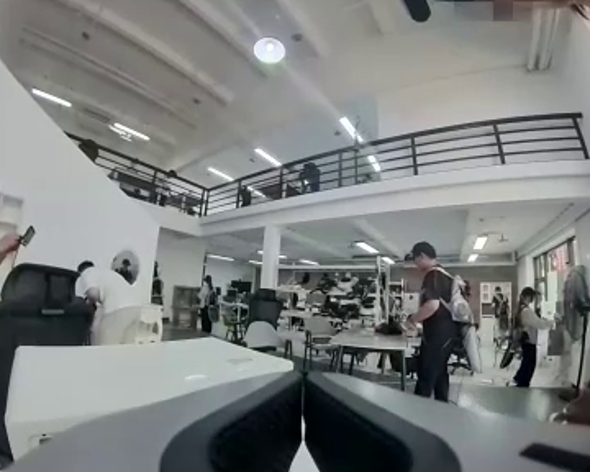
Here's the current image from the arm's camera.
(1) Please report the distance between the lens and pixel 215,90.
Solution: 5.28 metres
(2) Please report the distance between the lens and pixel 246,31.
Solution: 4.20 metres
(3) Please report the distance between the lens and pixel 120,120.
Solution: 5.67 metres
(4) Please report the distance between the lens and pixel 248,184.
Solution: 5.59 metres
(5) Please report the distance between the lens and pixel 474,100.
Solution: 3.38 metres
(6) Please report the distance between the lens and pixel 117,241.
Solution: 3.16 metres
